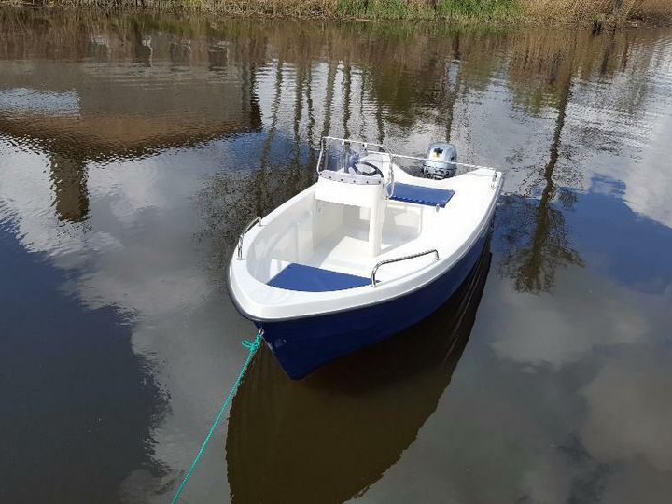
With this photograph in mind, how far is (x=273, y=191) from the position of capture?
9.60 meters

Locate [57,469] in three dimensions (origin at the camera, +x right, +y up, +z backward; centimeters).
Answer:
(-215, -168, -461)

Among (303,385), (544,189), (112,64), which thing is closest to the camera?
(303,385)

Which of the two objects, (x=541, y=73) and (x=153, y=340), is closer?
(x=153, y=340)

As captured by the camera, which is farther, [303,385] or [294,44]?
[294,44]

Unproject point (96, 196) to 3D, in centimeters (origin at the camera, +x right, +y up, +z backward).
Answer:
(-367, 85, -914)

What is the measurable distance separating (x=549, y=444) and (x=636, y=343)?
7.07 ft

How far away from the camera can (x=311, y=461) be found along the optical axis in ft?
15.9

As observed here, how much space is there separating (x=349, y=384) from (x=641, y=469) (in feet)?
8.82

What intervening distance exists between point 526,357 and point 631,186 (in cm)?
620

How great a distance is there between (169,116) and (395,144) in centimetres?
511

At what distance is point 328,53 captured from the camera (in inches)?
786

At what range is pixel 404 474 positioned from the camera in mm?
4788

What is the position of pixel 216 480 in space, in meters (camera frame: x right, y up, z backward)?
(-0.95, -1.82, -4.69)

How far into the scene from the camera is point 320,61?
61.2 ft

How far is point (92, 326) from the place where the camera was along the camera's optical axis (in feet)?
20.4

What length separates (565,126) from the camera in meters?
13.8

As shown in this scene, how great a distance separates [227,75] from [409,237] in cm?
1112

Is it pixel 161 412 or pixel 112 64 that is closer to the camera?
pixel 161 412

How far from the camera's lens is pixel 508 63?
2106cm

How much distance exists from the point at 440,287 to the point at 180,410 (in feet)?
9.07

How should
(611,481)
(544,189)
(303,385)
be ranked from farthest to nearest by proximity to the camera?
(544,189) > (303,385) > (611,481)

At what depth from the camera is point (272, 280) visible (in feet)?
17.6
